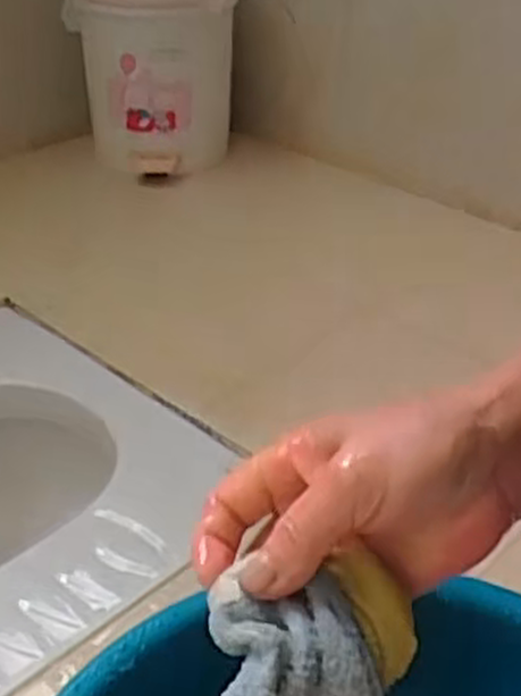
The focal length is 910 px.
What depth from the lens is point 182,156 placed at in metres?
1.314

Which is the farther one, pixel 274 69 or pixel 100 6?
pixel 274 69

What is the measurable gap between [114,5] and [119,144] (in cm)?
20.3

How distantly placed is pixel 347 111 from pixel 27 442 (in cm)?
83.0

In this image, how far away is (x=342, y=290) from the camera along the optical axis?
41.68 inches

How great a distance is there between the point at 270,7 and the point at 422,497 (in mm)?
1145

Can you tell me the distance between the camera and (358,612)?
0.322 meters

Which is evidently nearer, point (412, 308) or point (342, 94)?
point (412, 308)

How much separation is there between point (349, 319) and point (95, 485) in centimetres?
33.6

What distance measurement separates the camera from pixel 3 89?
1.335 metres

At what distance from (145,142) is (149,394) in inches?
21.34

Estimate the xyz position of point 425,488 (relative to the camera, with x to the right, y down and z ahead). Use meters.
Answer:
(0.056, 0.048, 0.313)

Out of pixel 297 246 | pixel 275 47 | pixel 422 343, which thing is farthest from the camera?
pixel 275 47

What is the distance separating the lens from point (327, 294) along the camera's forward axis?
3.458 ft

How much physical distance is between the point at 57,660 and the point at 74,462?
0.299 metres

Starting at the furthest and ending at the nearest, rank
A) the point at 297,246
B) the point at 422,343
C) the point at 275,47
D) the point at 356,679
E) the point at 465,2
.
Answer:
the point at 275,47 > the point at 465,2 > the point at 297,246 > the point at 422,343 > the point at 356,679

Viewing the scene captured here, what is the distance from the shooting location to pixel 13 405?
2.905 ft

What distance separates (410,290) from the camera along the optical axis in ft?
3.490

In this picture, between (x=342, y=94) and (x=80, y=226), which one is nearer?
(x=80, y=226)

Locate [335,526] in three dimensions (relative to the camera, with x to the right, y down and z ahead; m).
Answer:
(0.026, 0.061, 0.312)

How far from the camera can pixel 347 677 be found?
0.997 feet

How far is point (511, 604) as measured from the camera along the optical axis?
494 mm

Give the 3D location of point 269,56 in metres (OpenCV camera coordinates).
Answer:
(0.014, -0.452, 1.398)
